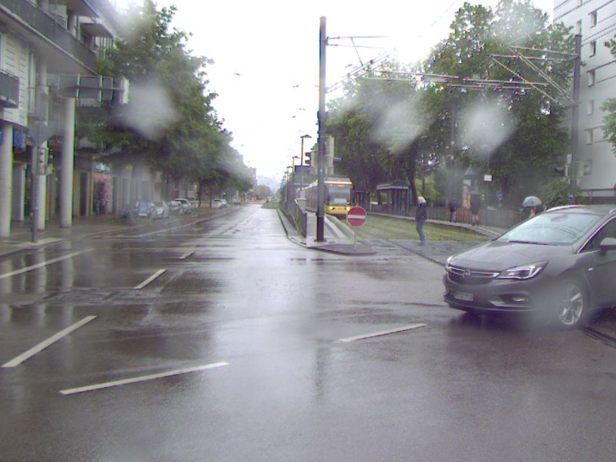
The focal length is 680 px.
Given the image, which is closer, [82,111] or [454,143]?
[82,111]

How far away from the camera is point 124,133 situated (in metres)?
40.9

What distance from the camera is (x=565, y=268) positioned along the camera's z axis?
7914 mm

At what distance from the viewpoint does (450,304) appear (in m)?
8.51

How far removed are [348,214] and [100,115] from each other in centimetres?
2971

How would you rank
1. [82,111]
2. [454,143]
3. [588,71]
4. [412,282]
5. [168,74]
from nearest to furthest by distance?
[412,282] → [168,74] → [82,111] → [588,71] → [454,143]

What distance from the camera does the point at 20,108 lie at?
26.1 meters

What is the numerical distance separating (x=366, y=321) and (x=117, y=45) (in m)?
28.3

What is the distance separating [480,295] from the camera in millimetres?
8431

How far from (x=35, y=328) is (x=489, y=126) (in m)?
47.0

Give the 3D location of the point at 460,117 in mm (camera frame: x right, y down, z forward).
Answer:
(14437, -10328, 62347)

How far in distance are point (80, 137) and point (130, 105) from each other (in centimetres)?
728

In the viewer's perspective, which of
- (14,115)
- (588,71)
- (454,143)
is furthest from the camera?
(454,143)

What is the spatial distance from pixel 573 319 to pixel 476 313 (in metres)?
1.19

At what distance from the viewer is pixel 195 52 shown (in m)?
42.7

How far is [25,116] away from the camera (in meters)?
26.9

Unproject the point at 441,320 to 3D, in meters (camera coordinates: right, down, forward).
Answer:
(1.71, 1.08, 8.53)

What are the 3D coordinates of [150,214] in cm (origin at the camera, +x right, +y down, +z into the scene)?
(-983, -105, 4405)

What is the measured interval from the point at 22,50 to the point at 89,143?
21557 millimetres

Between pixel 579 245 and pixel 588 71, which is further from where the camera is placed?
pixel 588 71

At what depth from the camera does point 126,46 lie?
41449 millimetres

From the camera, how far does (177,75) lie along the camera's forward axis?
4104 cm

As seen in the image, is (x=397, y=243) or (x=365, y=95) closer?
(x=397, y=243)
